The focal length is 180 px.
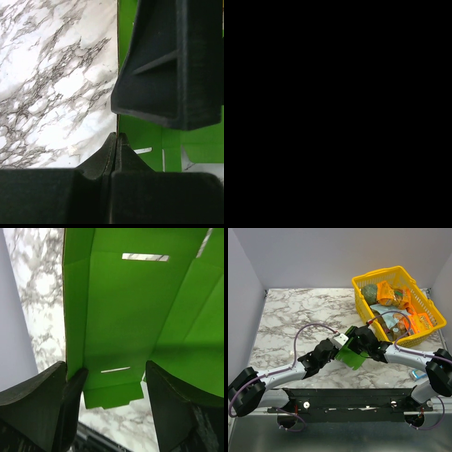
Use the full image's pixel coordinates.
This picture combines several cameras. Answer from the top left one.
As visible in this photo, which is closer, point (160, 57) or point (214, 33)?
point (214, 33)

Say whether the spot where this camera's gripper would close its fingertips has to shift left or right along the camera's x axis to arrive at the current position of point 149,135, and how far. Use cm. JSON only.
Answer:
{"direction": "right", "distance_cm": 3.1}

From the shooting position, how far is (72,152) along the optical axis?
0.276 meters

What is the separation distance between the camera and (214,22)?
59mm

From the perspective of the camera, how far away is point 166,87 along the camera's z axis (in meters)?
0.080

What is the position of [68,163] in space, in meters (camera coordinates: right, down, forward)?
(-0.063, 0.075, 0.273)

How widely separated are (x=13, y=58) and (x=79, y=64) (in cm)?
15.2

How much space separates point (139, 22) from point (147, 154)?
0.410 ft

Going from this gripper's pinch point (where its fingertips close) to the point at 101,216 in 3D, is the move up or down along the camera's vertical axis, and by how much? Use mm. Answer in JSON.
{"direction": "down", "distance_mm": 17}

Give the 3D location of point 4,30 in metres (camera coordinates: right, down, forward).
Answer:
(-0.229, -0.173, 0.407)

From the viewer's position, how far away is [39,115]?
1.031ft

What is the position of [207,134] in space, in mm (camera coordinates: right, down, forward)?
(102, 24, 187)

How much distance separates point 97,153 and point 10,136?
0.919ft

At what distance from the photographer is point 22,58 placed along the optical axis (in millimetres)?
364

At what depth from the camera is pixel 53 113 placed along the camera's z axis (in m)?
0.305

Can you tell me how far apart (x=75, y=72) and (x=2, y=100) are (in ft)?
0.506

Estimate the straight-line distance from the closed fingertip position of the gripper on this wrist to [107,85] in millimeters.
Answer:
149

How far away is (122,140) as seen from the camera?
122mm

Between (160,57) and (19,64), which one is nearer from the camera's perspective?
(160,57)

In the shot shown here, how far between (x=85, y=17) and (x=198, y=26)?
321 millimetres

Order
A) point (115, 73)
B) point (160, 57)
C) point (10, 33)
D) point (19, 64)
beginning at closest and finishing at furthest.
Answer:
point (160, 57) → point (115, 73) → point (19, 64) → point (10, 33)

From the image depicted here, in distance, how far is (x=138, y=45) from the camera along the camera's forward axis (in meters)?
0.095

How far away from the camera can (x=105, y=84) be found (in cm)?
28.6

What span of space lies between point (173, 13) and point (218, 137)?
0.519 feet

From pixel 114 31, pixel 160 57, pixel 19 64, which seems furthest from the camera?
pixel 19 64

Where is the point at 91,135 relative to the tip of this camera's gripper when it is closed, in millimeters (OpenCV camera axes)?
(-35, 14, 123)

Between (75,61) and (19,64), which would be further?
(19,64)
